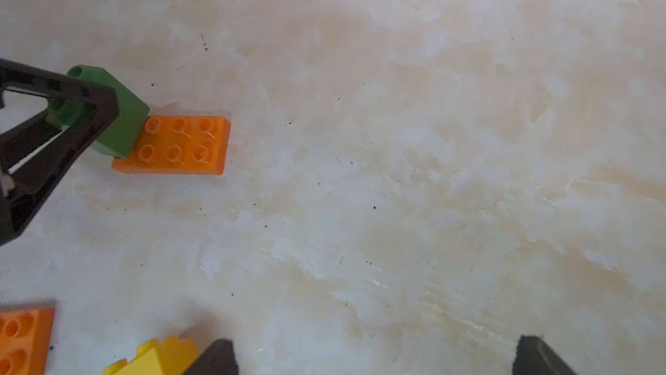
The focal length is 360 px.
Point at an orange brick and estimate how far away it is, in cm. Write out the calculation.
Position in the image: (183, 143)
Endpoints: (170, 173), (171, 116)
Size in the image = √((171 − 170)² + (173 − 116)²) = 57 px
Real size ≈ 3.2 cm
Distance from the camera = focal length × real size ÷ size in the image = 360 × 3.2 ÷ 57 = 20.2 cm
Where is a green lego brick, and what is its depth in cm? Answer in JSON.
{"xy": [114, 143], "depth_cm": 19.8}
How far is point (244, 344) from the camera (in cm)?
18.8
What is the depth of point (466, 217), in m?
0.201
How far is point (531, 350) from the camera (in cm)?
9.2
